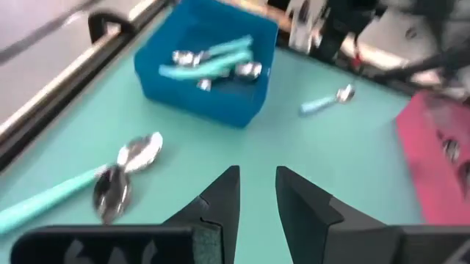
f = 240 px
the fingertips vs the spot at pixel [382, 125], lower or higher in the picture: lower
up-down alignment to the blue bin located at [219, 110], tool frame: down 2.8 cm
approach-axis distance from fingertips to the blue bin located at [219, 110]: 23.2 cm
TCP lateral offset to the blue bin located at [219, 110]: left 3.5 cm
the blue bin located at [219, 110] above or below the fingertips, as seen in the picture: above
